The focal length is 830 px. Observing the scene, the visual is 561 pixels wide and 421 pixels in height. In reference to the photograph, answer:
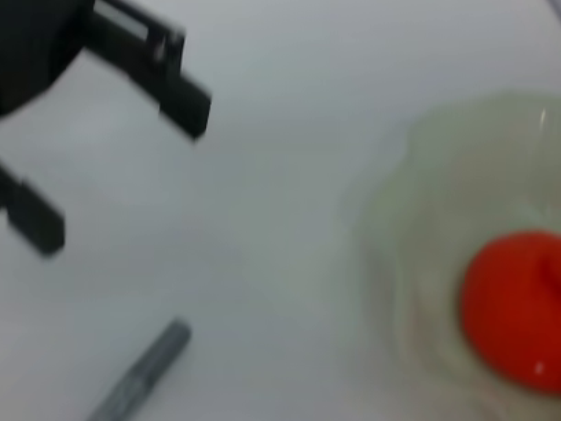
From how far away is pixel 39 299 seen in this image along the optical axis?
407 mm

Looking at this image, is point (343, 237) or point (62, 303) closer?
point (62, 303)

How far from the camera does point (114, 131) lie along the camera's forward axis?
1.566ft

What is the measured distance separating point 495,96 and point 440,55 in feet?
0.352

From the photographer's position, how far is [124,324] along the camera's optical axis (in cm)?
40.8

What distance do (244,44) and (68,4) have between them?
0.841ft

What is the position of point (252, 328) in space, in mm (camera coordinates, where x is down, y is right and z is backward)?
(59, -14, -421)

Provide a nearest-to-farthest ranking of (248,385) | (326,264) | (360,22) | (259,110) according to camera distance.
(248,385), (326,264), (259,110), (360,22)

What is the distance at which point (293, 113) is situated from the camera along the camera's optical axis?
0.512m

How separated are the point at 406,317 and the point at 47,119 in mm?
229

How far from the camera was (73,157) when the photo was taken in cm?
46.1

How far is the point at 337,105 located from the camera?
523 mm

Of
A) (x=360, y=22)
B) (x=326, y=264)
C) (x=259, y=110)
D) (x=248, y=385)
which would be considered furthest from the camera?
(x=360, y=22)

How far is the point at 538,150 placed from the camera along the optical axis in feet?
1.580

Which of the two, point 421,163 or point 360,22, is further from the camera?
point 360,22

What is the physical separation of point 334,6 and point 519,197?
0.190m

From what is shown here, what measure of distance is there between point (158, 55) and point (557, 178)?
284mm

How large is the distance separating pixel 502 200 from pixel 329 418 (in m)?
0.171

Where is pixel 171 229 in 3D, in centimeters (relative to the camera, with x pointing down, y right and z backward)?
(1.0, -5.9, -44.6)

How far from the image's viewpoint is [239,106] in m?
0.507

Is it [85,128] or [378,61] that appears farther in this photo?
[378,61]

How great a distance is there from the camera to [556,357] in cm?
40.0

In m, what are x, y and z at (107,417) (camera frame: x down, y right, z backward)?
(0.091, -0.076, -0.368)
